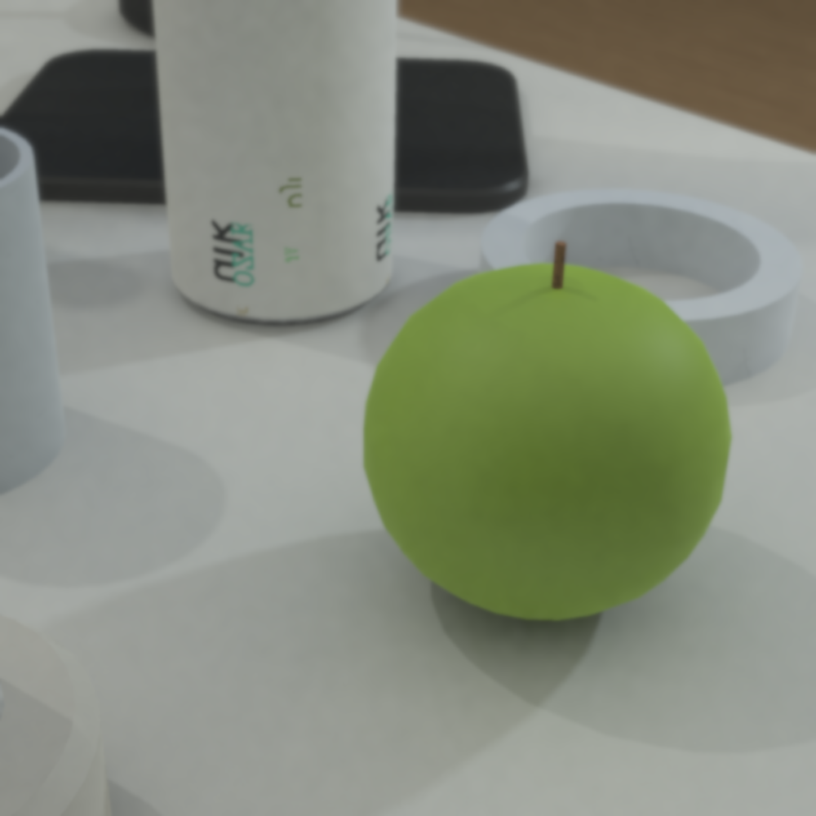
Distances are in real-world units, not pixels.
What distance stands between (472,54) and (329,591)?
0.44 m

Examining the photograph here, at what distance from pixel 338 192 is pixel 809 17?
10.255ft

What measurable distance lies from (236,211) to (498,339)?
6.34 inches

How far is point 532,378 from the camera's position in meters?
0.28

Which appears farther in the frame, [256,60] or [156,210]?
[156,210]

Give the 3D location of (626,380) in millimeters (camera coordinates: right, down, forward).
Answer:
(44, -6, 287)

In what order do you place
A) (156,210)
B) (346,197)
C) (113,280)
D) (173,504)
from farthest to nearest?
(156,210), (113,280), (346,197), (173,504)

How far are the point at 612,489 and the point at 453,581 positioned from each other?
0.04m

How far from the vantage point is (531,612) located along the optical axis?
30.5 centimetres

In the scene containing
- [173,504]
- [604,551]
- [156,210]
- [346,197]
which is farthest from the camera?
[156,210]

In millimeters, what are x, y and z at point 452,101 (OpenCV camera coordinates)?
(19, -134, 618)

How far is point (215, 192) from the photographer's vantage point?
16.88 inches

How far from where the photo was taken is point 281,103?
0.41 m

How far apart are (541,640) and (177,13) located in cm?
21.1

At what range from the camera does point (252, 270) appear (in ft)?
1.44

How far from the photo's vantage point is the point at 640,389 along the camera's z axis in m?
0.29

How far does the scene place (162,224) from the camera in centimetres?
52.0

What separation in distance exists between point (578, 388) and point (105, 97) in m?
0.39

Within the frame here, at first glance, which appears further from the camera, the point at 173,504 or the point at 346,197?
the point at 346,197

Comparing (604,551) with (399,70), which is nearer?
(604,551)

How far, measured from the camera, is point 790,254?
451 mm

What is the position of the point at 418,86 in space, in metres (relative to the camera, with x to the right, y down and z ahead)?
(0.005, -0.144, 0.634)

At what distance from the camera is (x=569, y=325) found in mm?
292
